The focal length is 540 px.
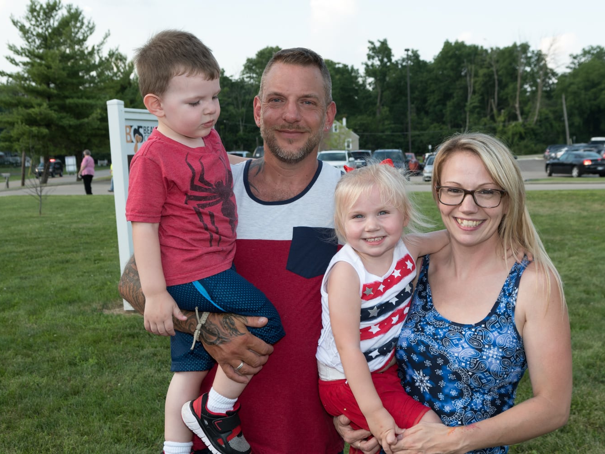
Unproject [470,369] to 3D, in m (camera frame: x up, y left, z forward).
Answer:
(-0.52, -0.62, 1.96)

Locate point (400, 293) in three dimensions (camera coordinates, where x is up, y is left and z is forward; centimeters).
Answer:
(-27, -40, 220)

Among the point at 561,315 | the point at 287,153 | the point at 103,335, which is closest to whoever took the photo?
the point at 561,315

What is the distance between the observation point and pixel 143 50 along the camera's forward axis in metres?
2.35

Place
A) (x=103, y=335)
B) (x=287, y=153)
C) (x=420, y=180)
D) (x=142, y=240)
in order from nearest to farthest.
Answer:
1. (x=142, y=240)
2. (x=287, y=153)
3. (x=103, y=335)
4. (x=420, y=180)

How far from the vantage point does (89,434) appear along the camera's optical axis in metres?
4.19

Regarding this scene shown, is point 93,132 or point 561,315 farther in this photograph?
point 93,132

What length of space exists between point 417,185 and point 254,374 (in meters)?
22.8

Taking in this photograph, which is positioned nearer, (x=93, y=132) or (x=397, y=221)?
(x=397, y=221)

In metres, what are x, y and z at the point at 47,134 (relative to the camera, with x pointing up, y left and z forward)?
(6.40, 17.65, 37.72)

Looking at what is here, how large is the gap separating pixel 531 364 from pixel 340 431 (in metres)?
0.84

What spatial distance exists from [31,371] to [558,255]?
845cm

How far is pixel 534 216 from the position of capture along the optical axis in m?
13.7

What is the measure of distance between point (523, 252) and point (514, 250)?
36 millimetres

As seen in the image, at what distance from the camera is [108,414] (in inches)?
177

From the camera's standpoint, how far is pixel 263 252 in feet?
8.27

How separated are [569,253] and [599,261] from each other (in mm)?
703

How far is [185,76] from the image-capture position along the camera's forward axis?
2.30 m

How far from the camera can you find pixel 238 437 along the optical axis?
237cm

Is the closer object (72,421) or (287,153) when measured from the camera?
(287,153)

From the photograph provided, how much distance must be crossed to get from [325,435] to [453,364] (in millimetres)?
830

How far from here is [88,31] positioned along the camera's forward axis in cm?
3948

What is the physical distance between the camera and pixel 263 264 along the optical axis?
252 cm
